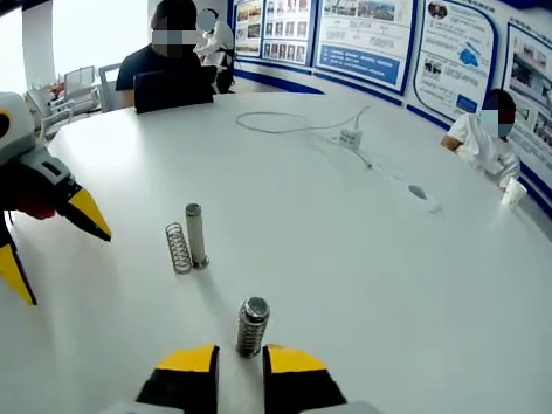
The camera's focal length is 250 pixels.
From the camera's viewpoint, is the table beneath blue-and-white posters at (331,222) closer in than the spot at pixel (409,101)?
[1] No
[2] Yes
[2] Yes
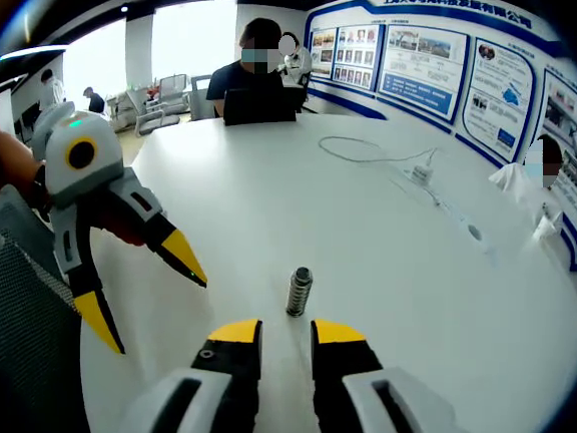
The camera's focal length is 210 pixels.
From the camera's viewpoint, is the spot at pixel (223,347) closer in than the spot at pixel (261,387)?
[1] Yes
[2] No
[1] Yes
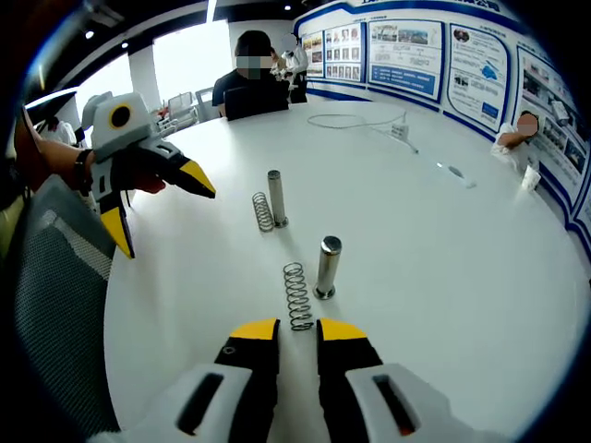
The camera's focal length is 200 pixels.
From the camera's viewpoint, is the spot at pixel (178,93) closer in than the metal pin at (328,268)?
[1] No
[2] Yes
[1] No
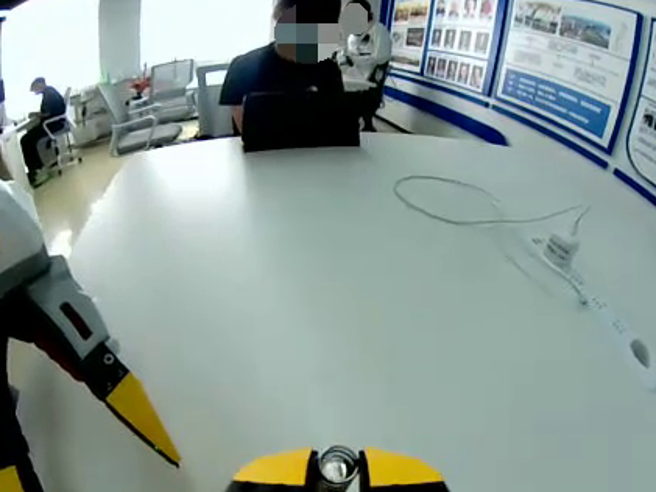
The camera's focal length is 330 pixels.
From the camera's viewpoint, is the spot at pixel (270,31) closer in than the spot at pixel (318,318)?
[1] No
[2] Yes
[1] No
